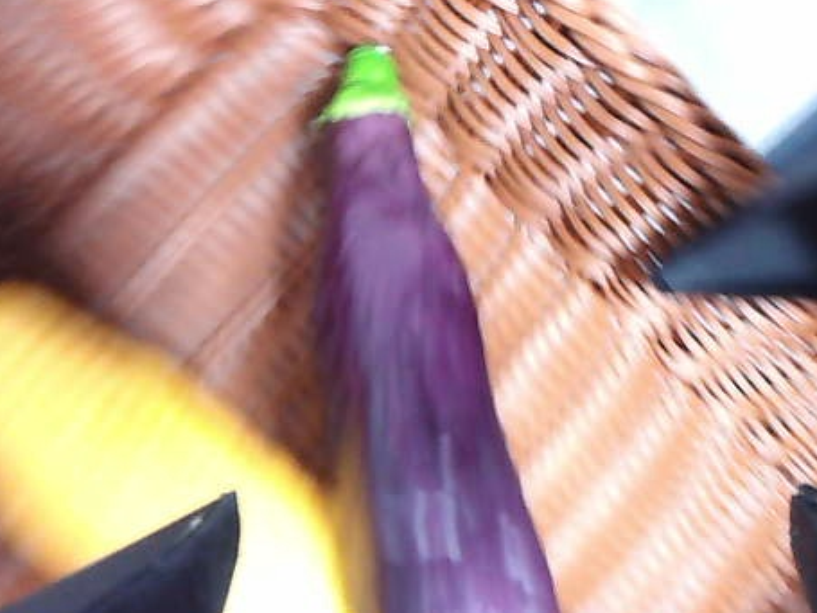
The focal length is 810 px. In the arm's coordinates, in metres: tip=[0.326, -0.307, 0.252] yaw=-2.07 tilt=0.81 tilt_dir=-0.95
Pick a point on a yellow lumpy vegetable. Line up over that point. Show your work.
Yellow lumpy vegetable: pixel (148, 515)
Going straight down, the gripper lands at: (418, 552)
Gap right in the picture ≈ -0.054 m
Gap up in the picture ≈ 0.008 m
Picture right, in the arm's axes = (cos(yaw), sin(yaw)) = (cos(-2.07), sin(-2.07)) = (-0.479, -0.878)
Picture up, in the arm's axes = (-sin(yaw), cos(yaw)) = (0.878, -0.479)
Move = gap right × picture right + gap up × picture up = -0.054 × (-0.479, -0.878) + 0.008 × (0.878, -0.479) = (0.033, 0.044) m
Goal = tip + move = (0.326, -0.307) + (0.033, 0.044) = (0.359, -0.263) m
Length of the move = √(0.033² + 0.044²) = 0.055 m
Lined up before the move (within 0.02 m)? 0.055 ≥ 0.02, so no
